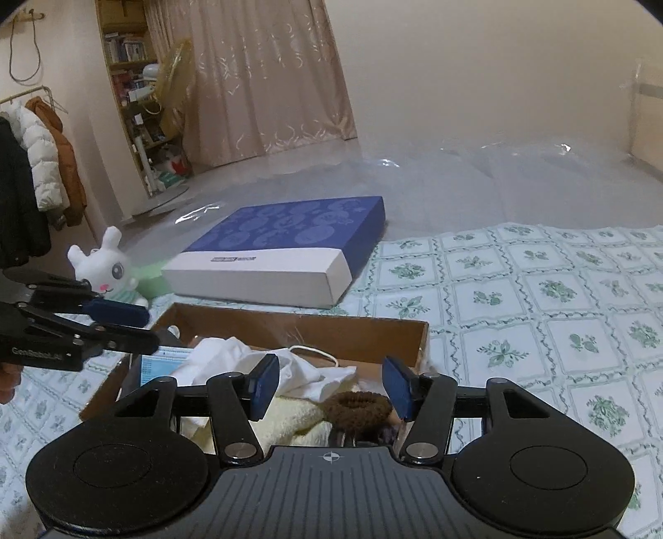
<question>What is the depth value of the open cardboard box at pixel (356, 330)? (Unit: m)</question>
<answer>0.287 metres.</answer>
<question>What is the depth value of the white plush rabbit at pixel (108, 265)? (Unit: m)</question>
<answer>0.459 metres.</answer>
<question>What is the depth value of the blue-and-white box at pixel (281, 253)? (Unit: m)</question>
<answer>0.442 metres.</answer>
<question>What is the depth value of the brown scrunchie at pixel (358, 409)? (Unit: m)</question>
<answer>0.204 metres.</answer>
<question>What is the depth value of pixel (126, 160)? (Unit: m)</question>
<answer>1.528 metres.</answer>
